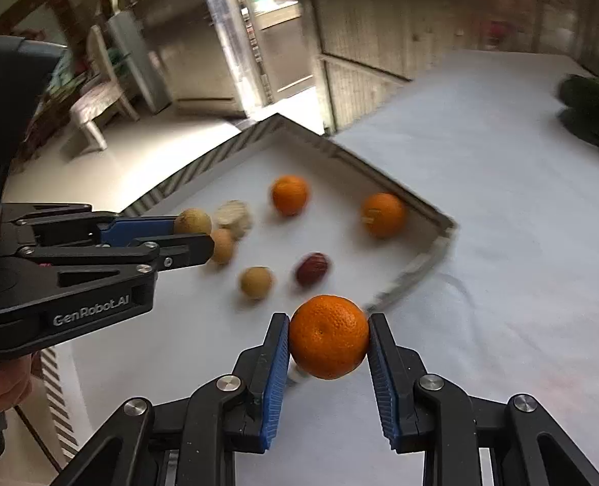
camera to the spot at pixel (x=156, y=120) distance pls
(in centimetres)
Maybe 230.4 centimetres.
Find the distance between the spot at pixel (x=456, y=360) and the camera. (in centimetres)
I'd say 16.9 centimetres.
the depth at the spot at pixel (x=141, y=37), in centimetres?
Around 180.1 centimetres.
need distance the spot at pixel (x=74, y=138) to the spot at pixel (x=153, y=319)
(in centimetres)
It comes to 383.8 centimetres.
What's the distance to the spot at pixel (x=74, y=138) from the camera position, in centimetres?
About 282.5 centimetres from the camera.
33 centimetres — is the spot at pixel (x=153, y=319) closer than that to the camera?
Yes
